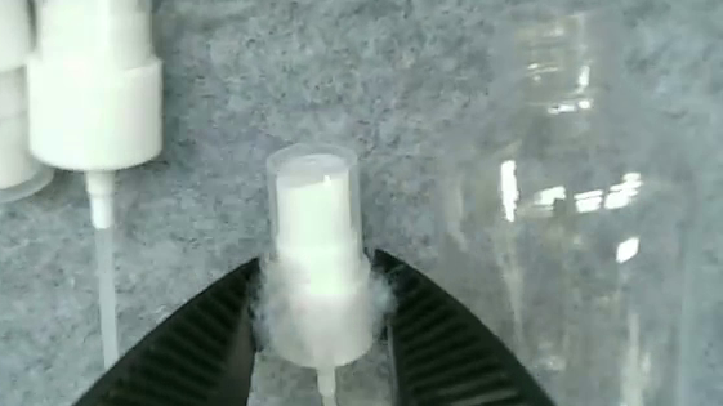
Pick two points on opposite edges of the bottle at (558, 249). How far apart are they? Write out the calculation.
Actual span ≈ 5.2 cm
Opposite edges: (442, 241), (684, 258)
Span in the image = sqrt((684 - 442)^2 + (258 - 241)^2) = 243 px
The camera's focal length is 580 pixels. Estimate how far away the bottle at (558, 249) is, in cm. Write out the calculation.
Depth = focal length * actual span / span in the image = 580 * 5.2 / 243 = 12.4 cm
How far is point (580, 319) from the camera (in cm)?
13.4
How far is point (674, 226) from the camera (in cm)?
12.3
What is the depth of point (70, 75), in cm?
9.4
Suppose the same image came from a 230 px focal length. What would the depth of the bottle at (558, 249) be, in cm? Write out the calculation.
Depth = focal length * actual span / span in the image = 230 * 5.2 / 243 = 4.9 cm
